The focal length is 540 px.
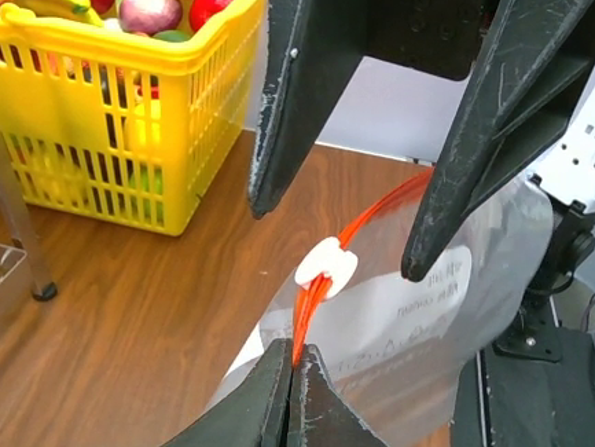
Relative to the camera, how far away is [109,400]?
1.516ft

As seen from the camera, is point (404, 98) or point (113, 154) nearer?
point (113, 154)

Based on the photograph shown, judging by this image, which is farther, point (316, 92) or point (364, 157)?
point (364, 157)

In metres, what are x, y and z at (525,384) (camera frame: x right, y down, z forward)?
(0.226, 0.159, 0.507)

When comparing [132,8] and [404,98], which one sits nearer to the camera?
[132,8]

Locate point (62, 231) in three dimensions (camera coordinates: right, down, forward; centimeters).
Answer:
(-26.3, 1.0, 61.4)

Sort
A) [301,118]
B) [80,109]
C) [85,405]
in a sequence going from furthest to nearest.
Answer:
[80,109], [85,405], [301,118]

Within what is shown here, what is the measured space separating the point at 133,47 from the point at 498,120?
1.240 feet

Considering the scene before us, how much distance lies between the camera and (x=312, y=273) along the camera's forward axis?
0.139 metres

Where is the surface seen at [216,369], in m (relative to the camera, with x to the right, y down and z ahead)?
(-0.076, 0.136, 0.497)

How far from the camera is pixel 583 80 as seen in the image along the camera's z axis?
0.511ft

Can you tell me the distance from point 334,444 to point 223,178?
0.656 metres

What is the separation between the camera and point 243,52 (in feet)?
2.147

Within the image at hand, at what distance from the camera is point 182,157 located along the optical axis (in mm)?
535

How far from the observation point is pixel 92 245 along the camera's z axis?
0.602 m

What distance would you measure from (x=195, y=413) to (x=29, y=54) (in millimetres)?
341

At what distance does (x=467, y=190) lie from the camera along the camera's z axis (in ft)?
0.441

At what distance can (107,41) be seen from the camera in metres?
0.443

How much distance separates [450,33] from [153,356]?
417mm

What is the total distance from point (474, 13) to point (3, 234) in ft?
1.890

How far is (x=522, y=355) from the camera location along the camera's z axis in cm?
52.8

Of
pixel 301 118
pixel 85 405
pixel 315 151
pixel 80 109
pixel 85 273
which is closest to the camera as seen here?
pixel 301 118
